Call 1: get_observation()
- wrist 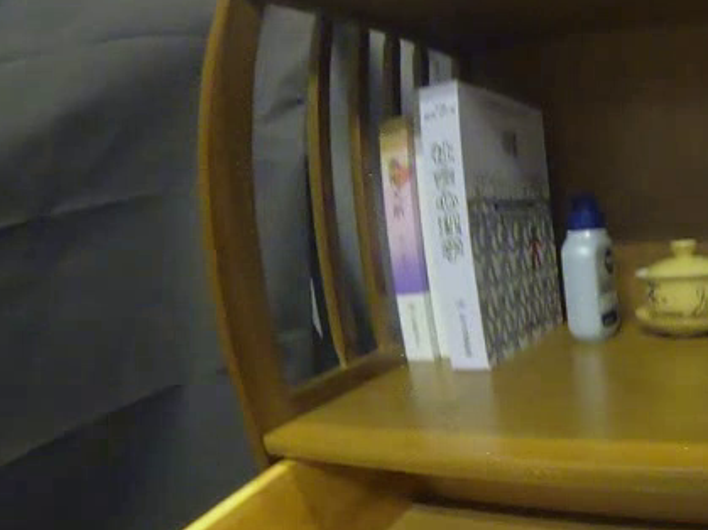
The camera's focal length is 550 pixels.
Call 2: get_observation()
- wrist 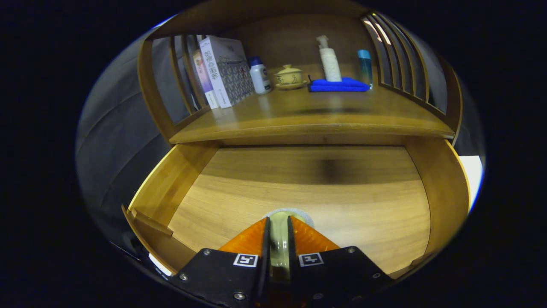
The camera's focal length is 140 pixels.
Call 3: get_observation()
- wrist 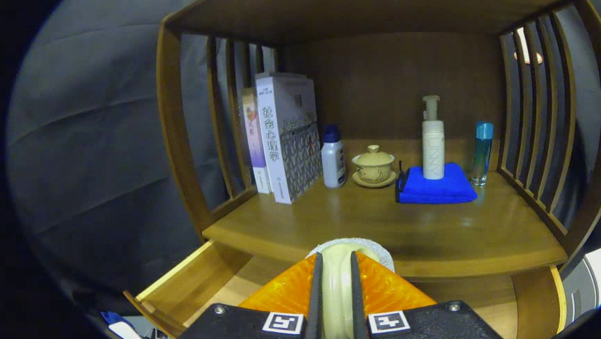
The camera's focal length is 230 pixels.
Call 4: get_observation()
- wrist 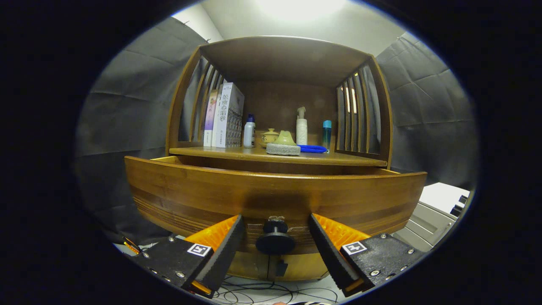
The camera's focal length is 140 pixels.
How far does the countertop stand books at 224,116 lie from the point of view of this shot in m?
0.394 m

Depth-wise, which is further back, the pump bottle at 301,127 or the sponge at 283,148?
The pump bottle

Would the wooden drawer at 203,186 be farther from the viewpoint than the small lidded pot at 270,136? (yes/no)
No

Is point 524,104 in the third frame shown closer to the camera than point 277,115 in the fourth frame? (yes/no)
Yes

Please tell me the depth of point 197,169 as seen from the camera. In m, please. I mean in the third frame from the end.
0.294 m

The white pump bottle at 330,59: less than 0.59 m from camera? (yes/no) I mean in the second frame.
Yes

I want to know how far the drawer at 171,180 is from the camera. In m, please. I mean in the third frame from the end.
0.224 m

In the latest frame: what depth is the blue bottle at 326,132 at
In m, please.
0.511 m

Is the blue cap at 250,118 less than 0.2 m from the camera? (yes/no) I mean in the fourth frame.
No

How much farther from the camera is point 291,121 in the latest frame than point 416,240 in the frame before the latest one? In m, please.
0.342 m

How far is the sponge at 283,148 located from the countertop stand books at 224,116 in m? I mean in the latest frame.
0.246 m

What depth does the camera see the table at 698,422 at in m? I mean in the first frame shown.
0.215 m

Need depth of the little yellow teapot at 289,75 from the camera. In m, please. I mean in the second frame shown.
0.292 m

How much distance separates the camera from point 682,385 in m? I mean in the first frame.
0.273 m

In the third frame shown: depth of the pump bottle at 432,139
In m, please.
0.374 m

